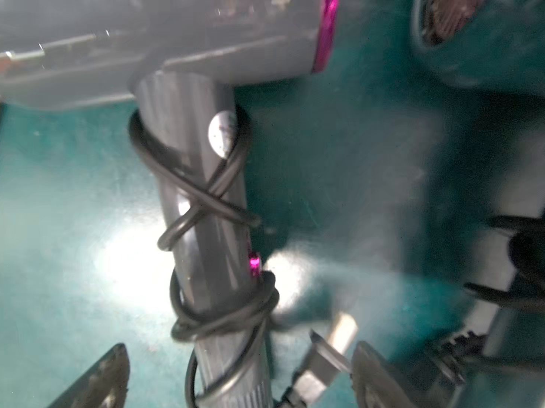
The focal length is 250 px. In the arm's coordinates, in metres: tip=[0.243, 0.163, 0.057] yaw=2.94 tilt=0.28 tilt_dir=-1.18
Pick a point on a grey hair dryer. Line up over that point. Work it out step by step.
Grey hair dryer: pixel (104, 50)
Where the gripper would land: (241, 344)
Error right in the image: about -0.038 m
Error up in the image: about 0.097 m
Image right, in the arm's axes = (cos(yaw), sin(yaw)) = (cos(2.94), sin(2.94)) = (-0.980, 0.200)
Image up, in the arm's axes = (-sin(yaw), cos(yaw)) = (-0.200, -0.980)
Move = error right * image right + error up * image up = -0.038 * (-0.980, 0.200) + 0.097 * (-0.200, -0.980) = (0.018, -0.103) m
Goal = tip + move = (0.243, 0.163) + (0.018, -0.103) = (0.261, 0.060) m
Distance to move = sqrt(0.018^2 + (-0.103)^2) = 0.105 m
Lined up before the move (within 0.02 m)? 0.105 >= 0.02, so no
